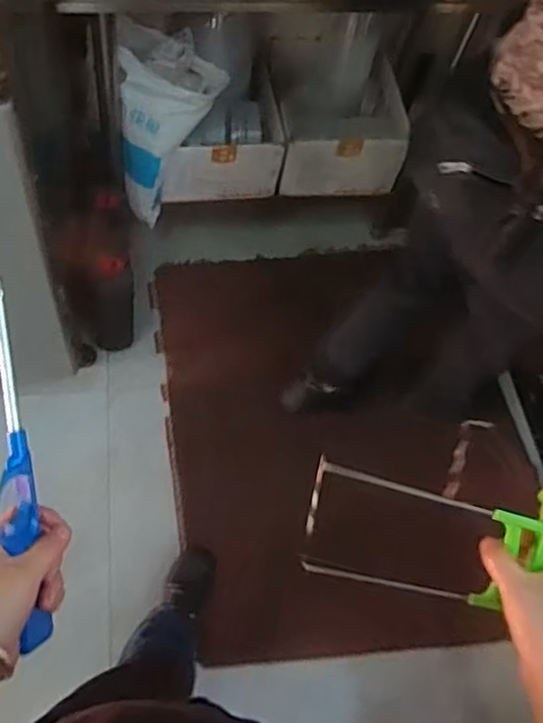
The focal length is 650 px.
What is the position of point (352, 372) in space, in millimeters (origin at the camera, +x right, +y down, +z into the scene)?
(166, 20, 1404)

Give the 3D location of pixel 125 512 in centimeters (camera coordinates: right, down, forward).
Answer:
(-31.1, 32.0, 137.7)

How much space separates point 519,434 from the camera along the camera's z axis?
1.550 metres

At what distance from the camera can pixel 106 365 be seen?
60.21 inches

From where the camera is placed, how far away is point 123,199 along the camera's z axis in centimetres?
145.4

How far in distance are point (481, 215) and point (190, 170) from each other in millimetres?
787

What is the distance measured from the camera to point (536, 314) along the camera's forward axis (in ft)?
2.843

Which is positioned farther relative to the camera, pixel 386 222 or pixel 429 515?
pixel 386 222

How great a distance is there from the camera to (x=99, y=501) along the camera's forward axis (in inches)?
54.93

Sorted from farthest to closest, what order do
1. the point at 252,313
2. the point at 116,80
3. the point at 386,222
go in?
the point at 386,222 → the point at 252,313 → the point at 116,80

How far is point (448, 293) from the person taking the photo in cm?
129.8

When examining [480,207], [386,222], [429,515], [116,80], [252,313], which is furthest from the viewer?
[386,222]

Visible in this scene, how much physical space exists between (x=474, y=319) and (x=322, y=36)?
77.8 centimetres

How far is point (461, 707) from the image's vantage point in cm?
126.4

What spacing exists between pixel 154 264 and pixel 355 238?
559 millimetres

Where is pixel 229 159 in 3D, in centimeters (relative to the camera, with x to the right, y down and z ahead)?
(-9.7, -46.1, 146.4)

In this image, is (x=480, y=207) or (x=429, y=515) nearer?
(x=480, y=207)

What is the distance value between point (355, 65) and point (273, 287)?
570 mm

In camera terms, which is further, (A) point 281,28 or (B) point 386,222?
(B) point 386,222

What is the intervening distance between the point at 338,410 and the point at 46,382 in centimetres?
66.5

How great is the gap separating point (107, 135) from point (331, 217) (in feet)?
2.259

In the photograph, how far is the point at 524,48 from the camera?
770 mm

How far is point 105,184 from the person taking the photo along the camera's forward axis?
4.685 feet
